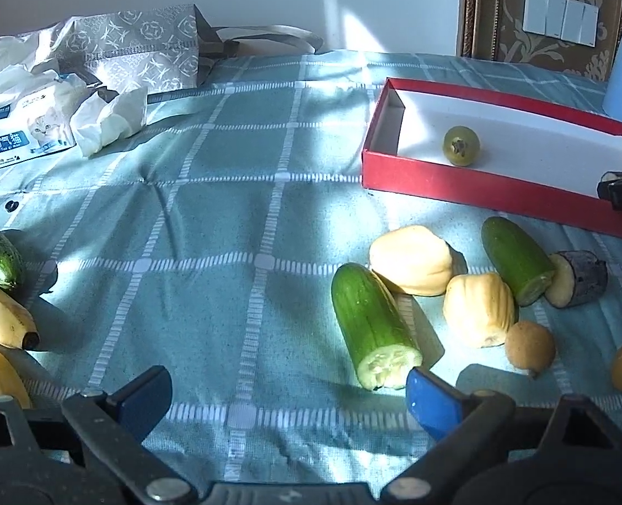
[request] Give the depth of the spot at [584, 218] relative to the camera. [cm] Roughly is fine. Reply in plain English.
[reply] Its depth is about 28 centimetres.
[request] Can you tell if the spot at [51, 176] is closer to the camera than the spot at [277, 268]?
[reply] No
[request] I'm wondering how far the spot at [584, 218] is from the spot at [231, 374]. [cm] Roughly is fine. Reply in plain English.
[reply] 29 centimetres or so.
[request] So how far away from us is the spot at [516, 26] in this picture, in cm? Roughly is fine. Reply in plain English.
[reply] Approximately 62 centimetres.
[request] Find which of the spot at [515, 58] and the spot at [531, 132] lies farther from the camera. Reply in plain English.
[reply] The spot at [515, 58] sits farther back.
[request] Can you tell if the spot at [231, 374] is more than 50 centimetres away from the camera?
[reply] No
